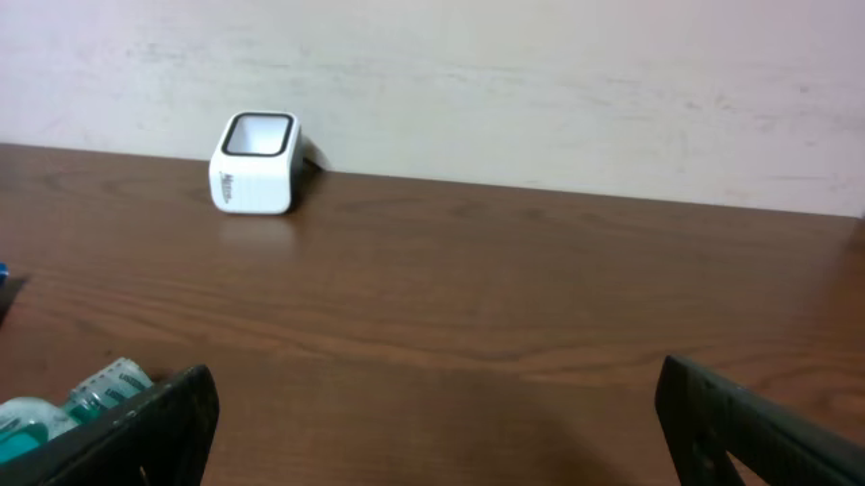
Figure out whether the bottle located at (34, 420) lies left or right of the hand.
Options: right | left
left
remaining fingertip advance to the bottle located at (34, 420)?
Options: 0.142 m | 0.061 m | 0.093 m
0.093 m
